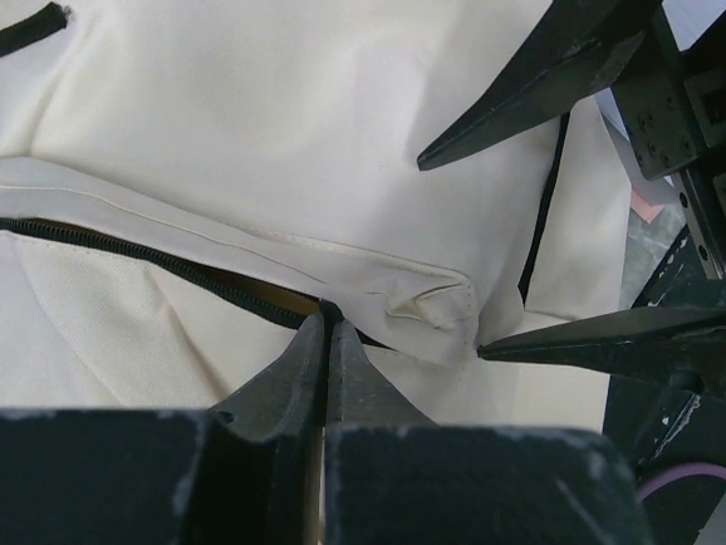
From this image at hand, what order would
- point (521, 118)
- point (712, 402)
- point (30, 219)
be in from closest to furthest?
point (521, 118) < point (30, 219) < point (712, 402)

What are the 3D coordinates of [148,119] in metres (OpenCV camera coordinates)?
(-0.100, -0.072, 0.227)

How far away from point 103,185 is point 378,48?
13.7 centimetres

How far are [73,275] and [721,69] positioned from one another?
0.222 m

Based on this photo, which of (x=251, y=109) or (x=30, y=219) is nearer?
(x=30, y=219)

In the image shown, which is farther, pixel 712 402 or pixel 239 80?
pixel 712 402

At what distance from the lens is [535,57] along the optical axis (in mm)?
148

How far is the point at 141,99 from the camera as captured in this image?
0.743 ft

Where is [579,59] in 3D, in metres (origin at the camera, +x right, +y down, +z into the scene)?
(0.062, -0.061, 0.140)

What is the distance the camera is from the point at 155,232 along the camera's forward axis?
0.632 ft

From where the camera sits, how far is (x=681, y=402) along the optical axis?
0.313 m

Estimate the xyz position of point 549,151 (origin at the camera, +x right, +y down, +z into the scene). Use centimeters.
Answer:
(9.0, -5.9, 23.9)

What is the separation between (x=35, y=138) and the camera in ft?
0.734

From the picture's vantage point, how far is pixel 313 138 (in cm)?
22.6

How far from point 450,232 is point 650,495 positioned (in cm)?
23.1

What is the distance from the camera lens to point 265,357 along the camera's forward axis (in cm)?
18.9

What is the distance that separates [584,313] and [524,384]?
0.157 ft

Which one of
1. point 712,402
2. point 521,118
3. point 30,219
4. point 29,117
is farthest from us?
point 712,402

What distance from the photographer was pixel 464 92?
22.8 centimetres

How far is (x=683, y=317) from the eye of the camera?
0.145 m

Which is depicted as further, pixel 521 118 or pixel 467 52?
pixel 467 52

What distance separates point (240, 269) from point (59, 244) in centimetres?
6.8

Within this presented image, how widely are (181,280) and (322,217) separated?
0.069 meters
